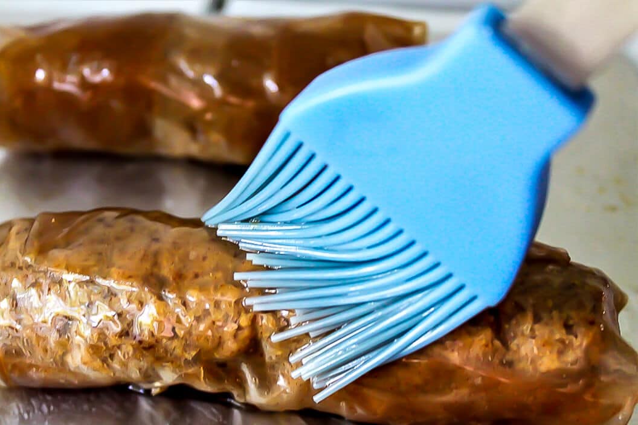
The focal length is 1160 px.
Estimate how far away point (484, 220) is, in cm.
21.5
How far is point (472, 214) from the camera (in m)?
0.215
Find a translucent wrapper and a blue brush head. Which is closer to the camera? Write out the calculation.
Translucent wrapper: pixel (164, 82), depth ≈ 30.4 cm
Blue brush head: pixel (400, 197), depth ≈ 21.7 cm
Comparison: 21.7 < 30.4
Closer to the camera: blue brush head
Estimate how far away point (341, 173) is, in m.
0.219
